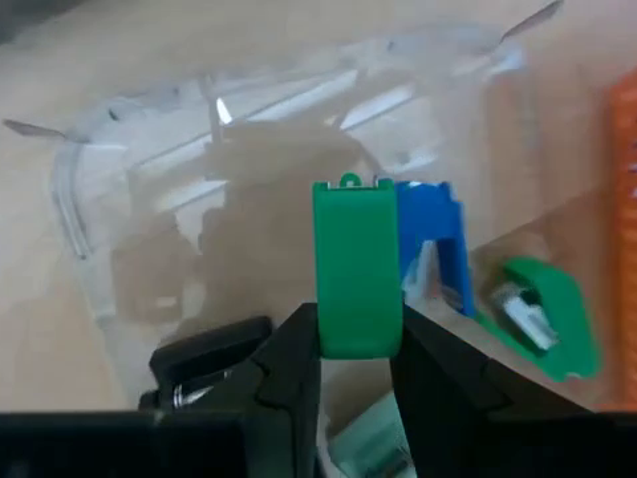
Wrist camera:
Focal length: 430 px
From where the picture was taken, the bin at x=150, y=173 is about 125mm away.
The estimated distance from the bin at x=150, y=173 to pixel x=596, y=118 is 141mm.
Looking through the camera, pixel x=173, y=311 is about 132mm away.
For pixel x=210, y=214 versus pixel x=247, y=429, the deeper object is pixel x=210, y=214.
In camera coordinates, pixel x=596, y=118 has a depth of 139mm.
